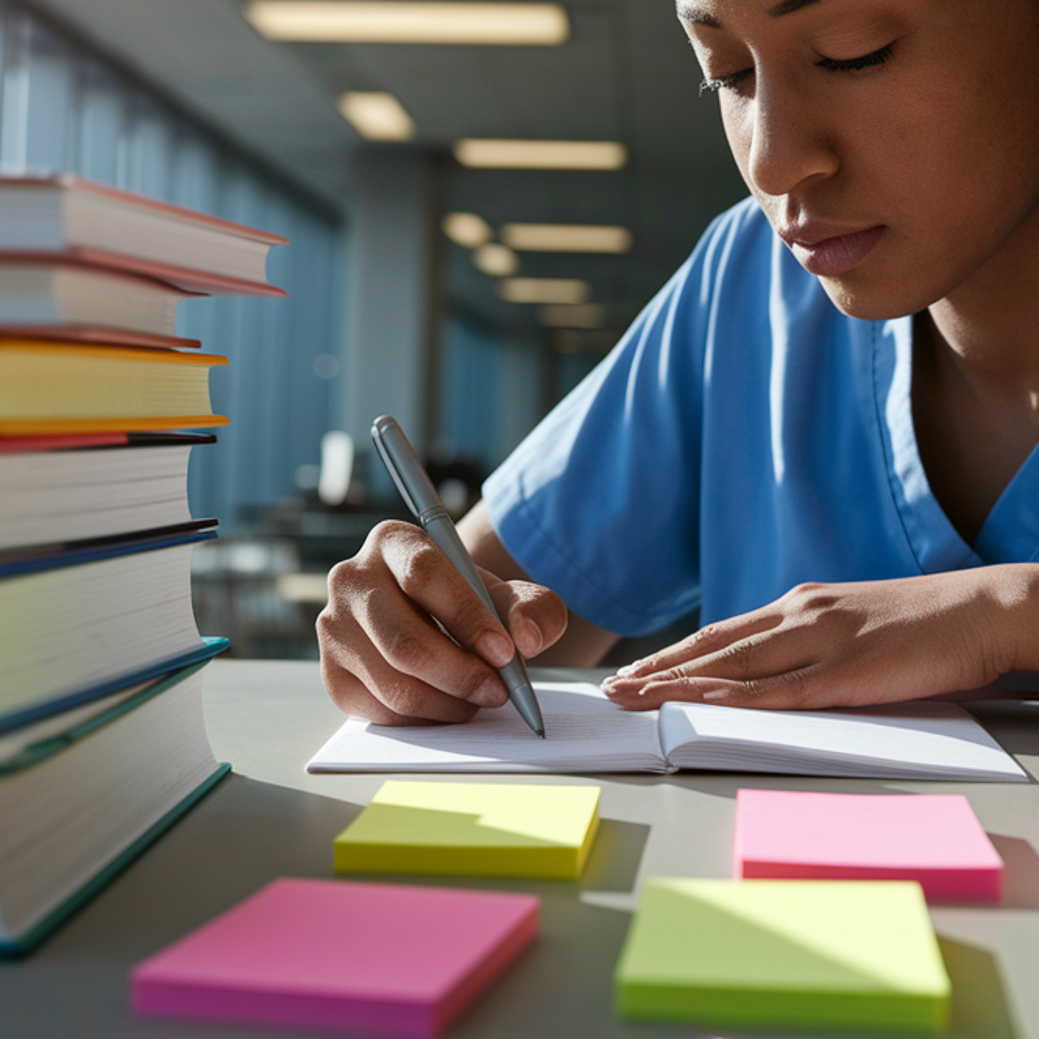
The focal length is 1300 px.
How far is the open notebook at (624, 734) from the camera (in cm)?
66.5
